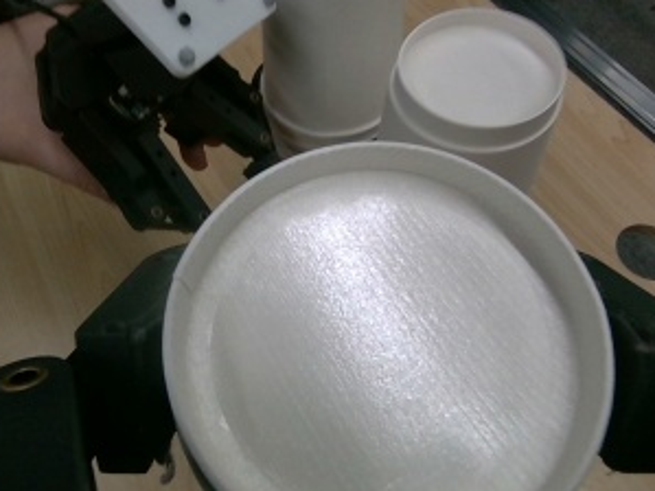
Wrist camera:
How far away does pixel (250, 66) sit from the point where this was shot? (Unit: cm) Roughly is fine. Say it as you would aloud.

Forty-nine centimetres

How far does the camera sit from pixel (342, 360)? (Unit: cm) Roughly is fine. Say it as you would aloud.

Seven centimetres

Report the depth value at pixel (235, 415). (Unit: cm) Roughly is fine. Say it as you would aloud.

Seven centimetres

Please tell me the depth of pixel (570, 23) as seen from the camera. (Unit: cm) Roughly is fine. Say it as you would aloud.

One hundred forty-six centimetres

